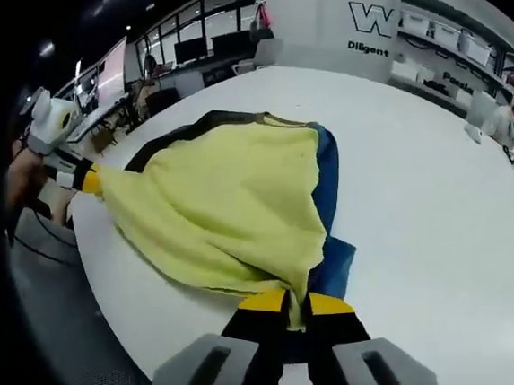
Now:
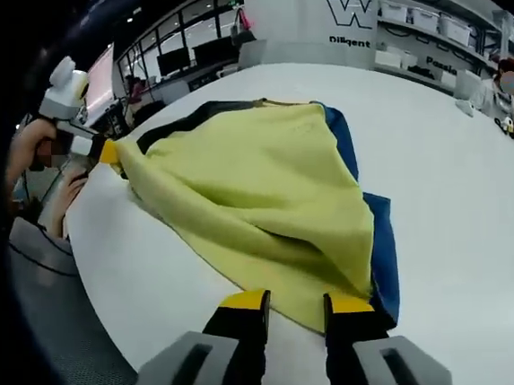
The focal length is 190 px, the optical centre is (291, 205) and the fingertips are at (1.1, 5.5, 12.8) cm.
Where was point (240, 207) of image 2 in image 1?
[218, 233]
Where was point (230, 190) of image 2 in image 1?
[210, 217]
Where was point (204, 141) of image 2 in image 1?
[201, 158]
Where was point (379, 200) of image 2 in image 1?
[345, 248]
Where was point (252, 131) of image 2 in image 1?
[247, 153]
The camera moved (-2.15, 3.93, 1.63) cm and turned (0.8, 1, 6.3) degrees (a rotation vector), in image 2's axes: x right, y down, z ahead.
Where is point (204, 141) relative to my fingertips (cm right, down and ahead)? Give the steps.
In image 1: (201, 158)
Lens distortion: too large to triangulate
Depth by eye ≈ 24.6 cm
Right of the camera ≈ -12.8 cm
Down from the camera ≈ -9.4 cm
Offset = (right, down, depth) - fingertips = (-12.8, -9.4, 24.6) - (1.1, 5.5, 12.8) = (-13.9, -14.9, 11.8) cm
Is that point where the fingertips would close? no
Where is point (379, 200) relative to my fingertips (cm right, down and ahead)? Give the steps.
In image 1: (345, 248)
Lens distortion: small
Corrected for the turn = (345, 248) rotated by (-0.8, -1, -6.3) degrees = (346, 245)
Shift in y = 245 - 200 = 45 px
Pixels from centre = 245 - 205 = 40 px
Depth = (focal length × move down - pixels from centre × move ahead) / shift = (190 × 3.93 - 40 × 1.63) / 45 = (746.7 - 65.2) / 45 = 681.5 / 45 = 15.1 cm
Right of the camera ≈ 7.5 cm
Down from the camera ≈ -0.4 cm
Offset = (right, down, depth) - fingertips = (7.5, -0.4, 15.1) - (1.1, 5.5, 12.8) = (6.4, -5.9, 2.3) cm
Is that point where the fingertips would close? no
